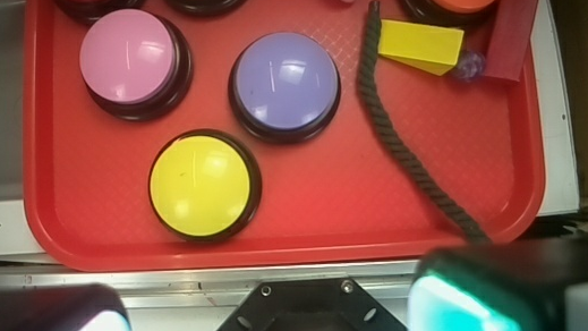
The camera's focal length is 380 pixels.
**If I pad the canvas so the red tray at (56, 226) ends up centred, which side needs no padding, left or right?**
right

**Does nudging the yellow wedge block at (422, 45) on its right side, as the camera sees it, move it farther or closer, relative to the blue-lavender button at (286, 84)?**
closer

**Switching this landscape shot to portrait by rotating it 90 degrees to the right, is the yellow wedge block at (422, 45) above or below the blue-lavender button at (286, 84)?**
below

